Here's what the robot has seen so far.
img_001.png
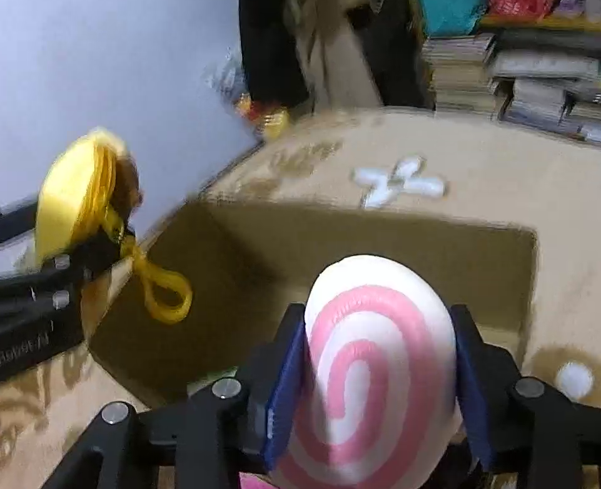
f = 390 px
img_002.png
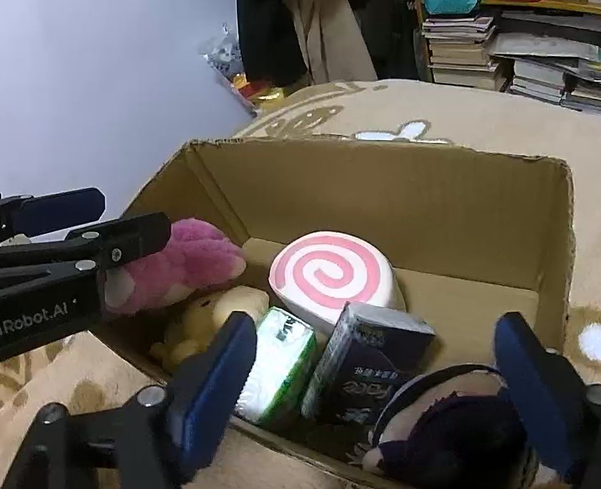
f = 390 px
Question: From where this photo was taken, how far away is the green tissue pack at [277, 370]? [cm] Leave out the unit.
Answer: 17

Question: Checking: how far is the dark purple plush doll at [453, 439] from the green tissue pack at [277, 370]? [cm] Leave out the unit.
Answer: 9

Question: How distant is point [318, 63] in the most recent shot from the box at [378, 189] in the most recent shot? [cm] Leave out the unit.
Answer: 103

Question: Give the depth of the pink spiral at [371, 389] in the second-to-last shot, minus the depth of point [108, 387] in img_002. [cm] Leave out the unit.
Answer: -20

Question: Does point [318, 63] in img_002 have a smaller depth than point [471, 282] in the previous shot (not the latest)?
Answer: no

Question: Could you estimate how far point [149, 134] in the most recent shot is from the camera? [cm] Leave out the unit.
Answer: 117

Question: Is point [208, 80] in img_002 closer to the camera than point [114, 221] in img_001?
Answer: no

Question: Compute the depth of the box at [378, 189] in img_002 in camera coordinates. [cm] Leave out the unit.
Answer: 21

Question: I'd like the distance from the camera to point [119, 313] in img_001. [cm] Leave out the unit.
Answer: 25

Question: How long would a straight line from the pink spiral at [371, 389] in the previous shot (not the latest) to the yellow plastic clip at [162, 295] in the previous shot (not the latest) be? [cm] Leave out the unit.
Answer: 22

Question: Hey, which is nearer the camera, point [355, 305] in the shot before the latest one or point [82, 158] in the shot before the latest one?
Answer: point [355, 305] in the shot before the latest one

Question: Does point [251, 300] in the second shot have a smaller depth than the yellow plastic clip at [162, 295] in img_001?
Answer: yes

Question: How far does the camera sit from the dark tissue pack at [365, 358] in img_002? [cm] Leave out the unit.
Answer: 17

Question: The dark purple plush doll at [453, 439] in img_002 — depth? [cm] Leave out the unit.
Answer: 10

